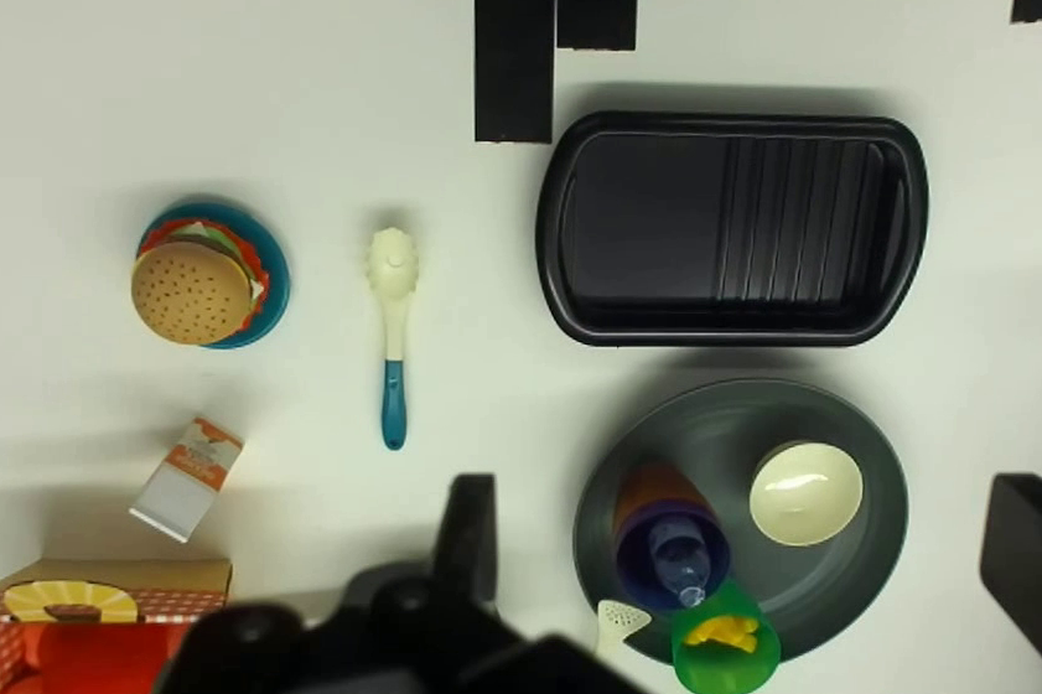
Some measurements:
### Which one is farther, camera-wise: the grey plate or the black baking tray?
The grey plate

### If you stretched a string from the small carton at (190, 478) straight to the black baking tray at (638, 217), how long would it be?
13.3 inches

### how far away is the spoon from the camera in this shot
24.3 inches

### is the cream bowl thinner than 2 inches across
No

### what is distance of the small carton to the camera
22.8 inches

### Camera-wise, the cream bowl or the toy burger, which is closer?
The toy burger

### Measure how far the grey plate at (835, 584) and the spoon at (393, 312) are from each other.
15.8 inches

